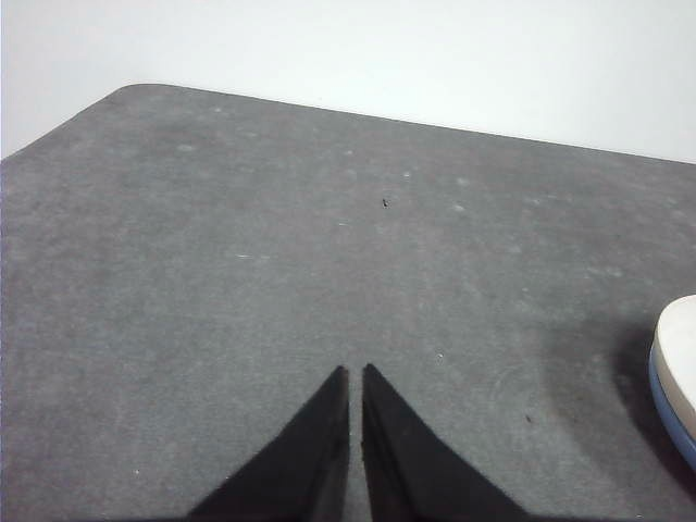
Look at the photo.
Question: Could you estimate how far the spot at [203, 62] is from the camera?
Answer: Around 66.9 centimetres.

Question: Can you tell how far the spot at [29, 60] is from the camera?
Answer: It's 66.1 centimetres away.

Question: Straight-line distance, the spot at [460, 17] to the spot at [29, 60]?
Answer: It comes to 57.4 centimetres.

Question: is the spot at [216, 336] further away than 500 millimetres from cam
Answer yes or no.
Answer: No

